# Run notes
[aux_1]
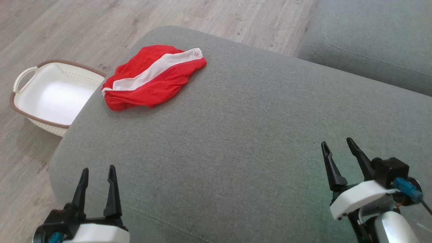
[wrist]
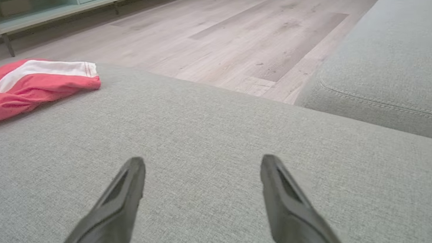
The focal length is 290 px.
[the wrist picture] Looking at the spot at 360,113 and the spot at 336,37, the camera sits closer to the spot at 360,113.
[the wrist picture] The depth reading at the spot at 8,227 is 0.224 meters.
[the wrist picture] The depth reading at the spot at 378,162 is 0.277 meters.
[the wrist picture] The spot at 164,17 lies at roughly 2.252 meters from the camera.
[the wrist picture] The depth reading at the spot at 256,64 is 1.441 meters.
